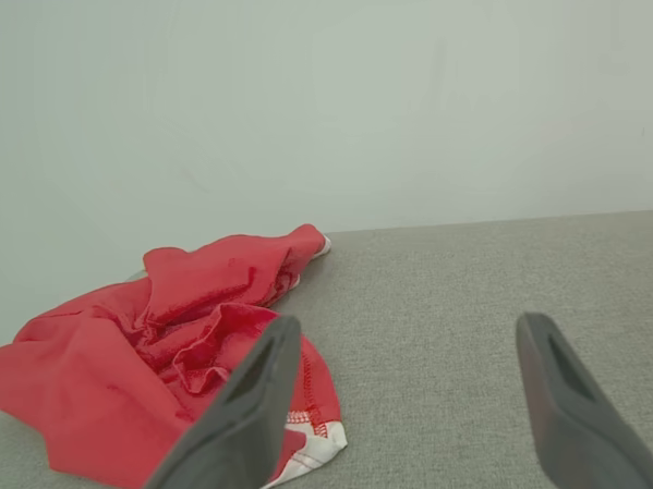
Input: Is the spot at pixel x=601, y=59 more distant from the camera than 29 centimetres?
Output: yes
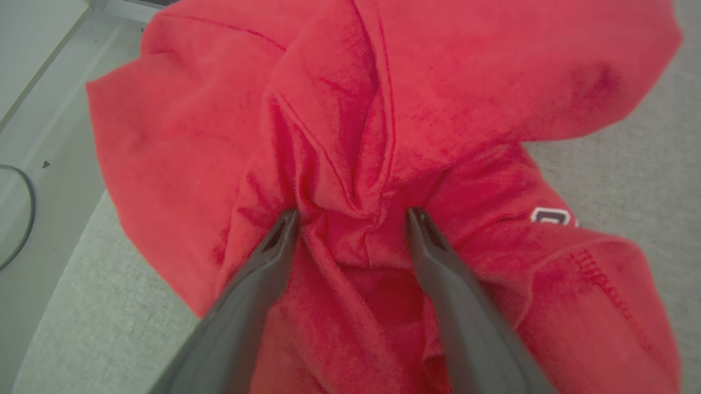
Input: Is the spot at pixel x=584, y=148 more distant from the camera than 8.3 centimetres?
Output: yes
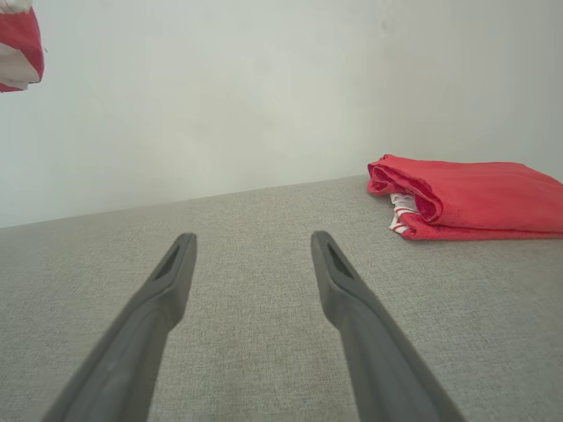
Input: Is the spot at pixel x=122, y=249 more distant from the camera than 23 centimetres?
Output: yes
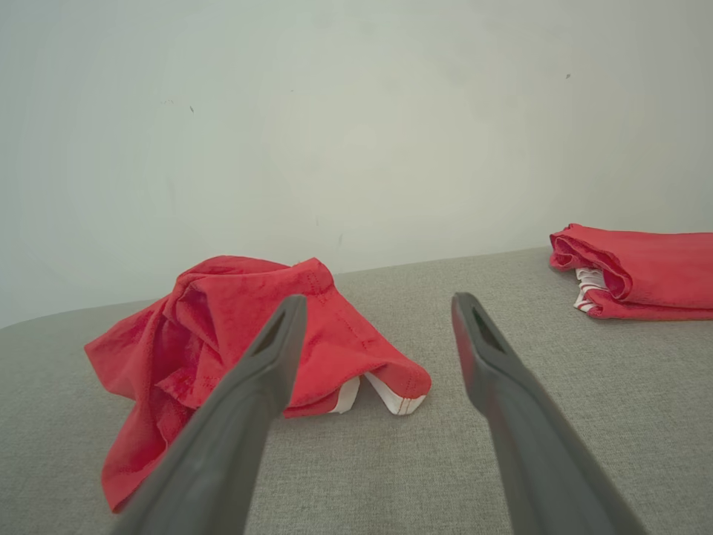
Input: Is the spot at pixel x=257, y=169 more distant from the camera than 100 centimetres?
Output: no
